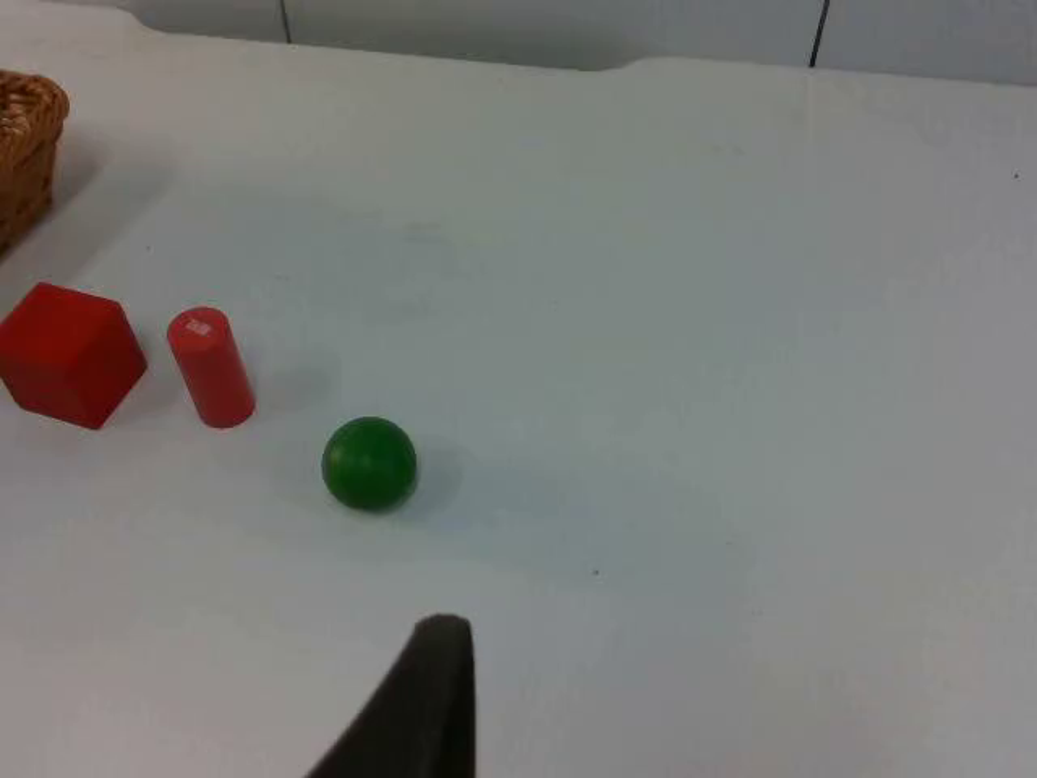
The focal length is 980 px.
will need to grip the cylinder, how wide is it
1.1 inches
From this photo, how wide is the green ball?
1.7 inches
